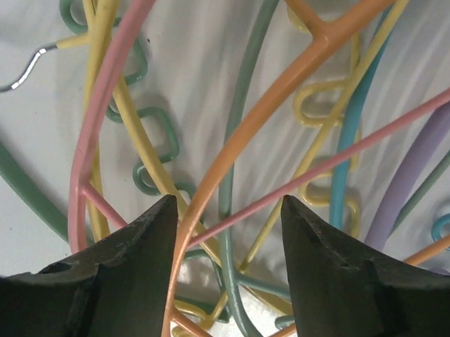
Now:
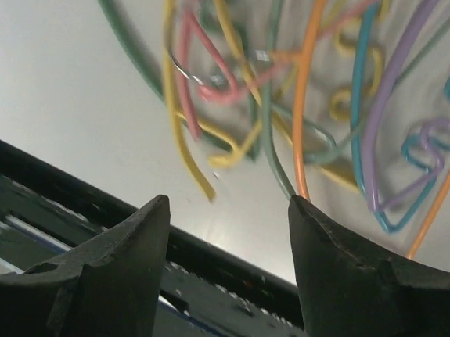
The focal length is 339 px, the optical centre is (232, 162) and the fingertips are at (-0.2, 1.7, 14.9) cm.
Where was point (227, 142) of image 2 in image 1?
[196, 315]
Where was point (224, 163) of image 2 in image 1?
[190, 334]
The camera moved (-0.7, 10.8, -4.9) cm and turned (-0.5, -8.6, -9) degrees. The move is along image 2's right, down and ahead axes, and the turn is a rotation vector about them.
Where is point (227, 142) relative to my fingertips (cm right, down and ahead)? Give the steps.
In image 1: (196, 315)
Lens distortion: small
Without the rotation = (196, 315) rotated by (0.5, 8.6, 9) degrees = (224, 307)
Parallax in y = 307 - 142 = 165 px
Pixels from centre = 307 - 162 = 145 px
Depth = (focal length * move down - pixels from centre * move ahead) / parallax = (339 * 10.8 - 145 * (-4.9)) / 165 = (3661.2 - (-710.5)) / 165 = 4371.7 / 165 = 26.5 cm
Right of the camera = (x - centre x) * depth / focal length = (227 - 232) * 26.5 / 339 = -0.4 cm
Down from the camera = (y - centre y) * depth / focal length = (142 - 162) * 26.5 / 339 = -1.6 cm
From the fingertips = (right, down, depth) - fingertips = (-0.4, -1.6, 26.5) - (-0.2, 1.7, 14.9) = (-0.2, -3.3, 11.6) cm
If I closed now, would that point be between the fingertips? no
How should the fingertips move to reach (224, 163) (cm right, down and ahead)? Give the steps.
In image 1: (190, 334)
Lens distortion: small
Without the rotation = (190, 334) rotated by (0.5, 8.6, 9) degrees = (215, 324)
Parallax in y = 324 - 163 = 161 px
Pixels from centre = 324 - 162 = 162 px
Depth = (focal length * move down - pixels from centre * move ahead) / parallax = (339 * 10.8 - 162 * (-4.9)) / 161 = (3661.2 - (-793.8)) / 161 = 4455 / 161 = 27.7 cm
Right of the camera = (x - centre x) * depth / focal length = (224 - 232) * 27.7 / 339 = -0.7 cm
Down from the camera = (y - centre y) * depth / focal length = (163 - 162) * 27.7 / 339 = 0.1 cm
From the fingertips = (right, down, depth) - fingertips = (-0.7, 0.1, 27.7) - (-0.2, 1.7, 14.9) = (-0.5, -1.6, 12.8) cm
If I closed now, would that point be between the fingertips? no
